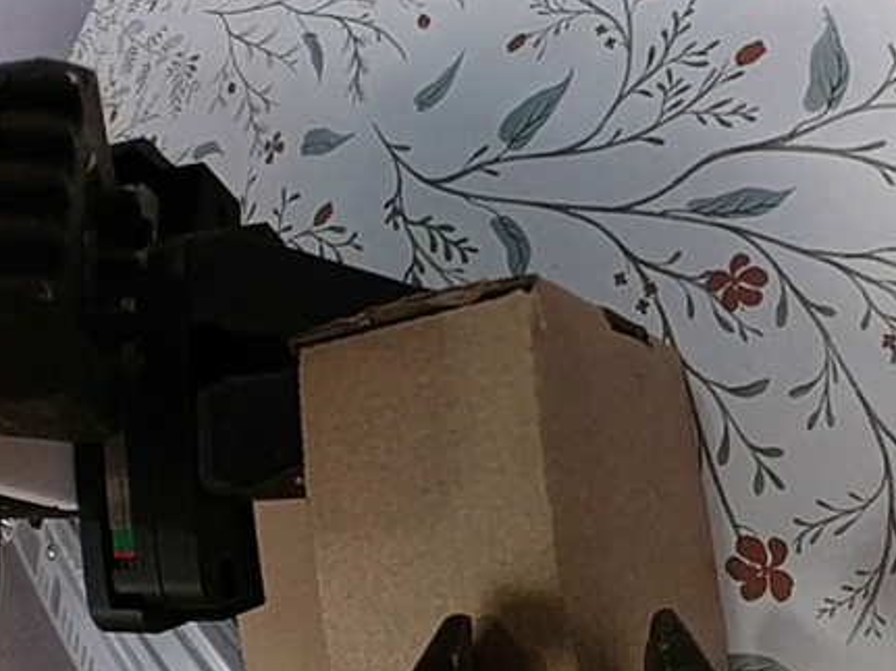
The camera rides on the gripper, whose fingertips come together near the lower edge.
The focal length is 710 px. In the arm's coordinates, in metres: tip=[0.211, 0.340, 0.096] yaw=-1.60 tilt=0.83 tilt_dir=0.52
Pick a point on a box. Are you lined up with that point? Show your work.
Box: at (497, 431)
Going straight down, the gripper lands at: (557, 641)
Error right in the image ≈ -0.008 m
Error up in the image ≈ 0.031 m
Image right, in the arm's axes = (cos(yaw), sin(yaw)) = (cos(-1.60), sin(-1.60)) = (-0.029, -1.000)
Image up, in the arm's axes = (-sin(yaw), cos(yaw)) = (1.000, -0.029)
Move = error right × image right + error up × image up = -0.008 × (-0.029, -1.000) + 0.031 × (1.000, -0.029) = (0.031, 0.007) m
Goal = tip + move = (0.211, 0.340) + (0.031, 0.007) = (0.242, 0.347) m
Distance to move = √(0.031² + 0.007²) = 0.032 m
Lined up (within 0.02 m)? 0.032 ≥ 0.02, so no
